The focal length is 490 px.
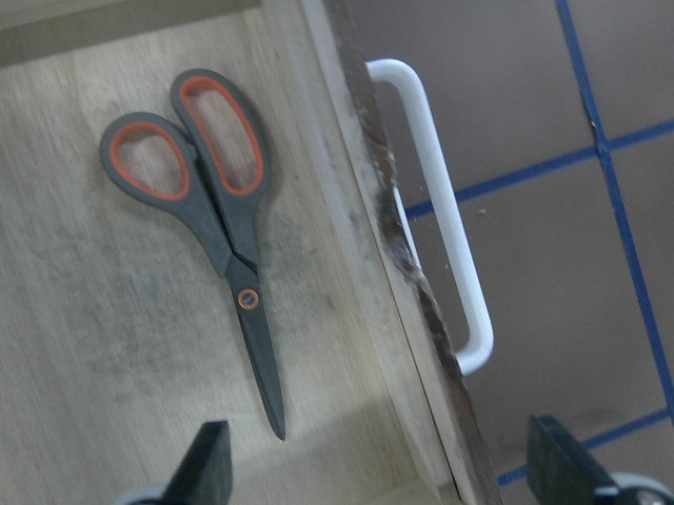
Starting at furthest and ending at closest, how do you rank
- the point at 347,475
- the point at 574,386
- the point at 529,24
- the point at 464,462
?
the point at 574,386 → the point at 529,24 → the point at 347,475 → the point at 464,462

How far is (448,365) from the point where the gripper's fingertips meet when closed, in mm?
68

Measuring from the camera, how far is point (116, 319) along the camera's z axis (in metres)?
0.25

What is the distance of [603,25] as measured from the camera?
1.284ft

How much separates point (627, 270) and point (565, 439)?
1.113ft

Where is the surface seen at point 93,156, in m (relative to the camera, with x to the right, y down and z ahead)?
(-0.122, -0.049, 0.243)

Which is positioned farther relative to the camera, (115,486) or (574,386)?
(574,386)

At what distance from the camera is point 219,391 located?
0.26 metres

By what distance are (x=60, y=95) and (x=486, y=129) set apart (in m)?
0.29

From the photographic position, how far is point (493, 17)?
0.38 m

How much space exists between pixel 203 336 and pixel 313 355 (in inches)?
2.36

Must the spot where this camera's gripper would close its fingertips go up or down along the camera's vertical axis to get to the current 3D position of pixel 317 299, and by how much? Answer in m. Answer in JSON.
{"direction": "up", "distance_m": 0.033}

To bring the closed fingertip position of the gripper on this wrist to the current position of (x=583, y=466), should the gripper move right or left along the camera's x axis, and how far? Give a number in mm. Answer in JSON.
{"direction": "right", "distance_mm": 46}

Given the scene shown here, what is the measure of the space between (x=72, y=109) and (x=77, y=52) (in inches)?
1.12

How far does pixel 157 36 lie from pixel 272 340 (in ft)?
0.55

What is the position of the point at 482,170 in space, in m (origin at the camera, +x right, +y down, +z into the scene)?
(0.115, -0.067, 0.391)

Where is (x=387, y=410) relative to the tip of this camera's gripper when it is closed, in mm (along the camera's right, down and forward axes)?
(16, 32, 120)

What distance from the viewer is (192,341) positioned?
10.13 inches

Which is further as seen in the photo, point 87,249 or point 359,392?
point 359,392

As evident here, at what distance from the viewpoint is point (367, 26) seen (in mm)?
373

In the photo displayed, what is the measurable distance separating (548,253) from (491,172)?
83 mm

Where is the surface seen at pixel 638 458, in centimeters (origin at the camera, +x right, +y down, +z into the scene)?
(26.4, 18.0, 42.7)

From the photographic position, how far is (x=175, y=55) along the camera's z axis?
0.25 meters

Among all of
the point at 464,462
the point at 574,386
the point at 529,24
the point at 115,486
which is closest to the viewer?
the point at 464,462

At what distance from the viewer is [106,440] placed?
0.25m

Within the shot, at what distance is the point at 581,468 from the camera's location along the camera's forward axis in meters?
0.12

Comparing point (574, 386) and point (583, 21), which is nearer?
point (583, 21)
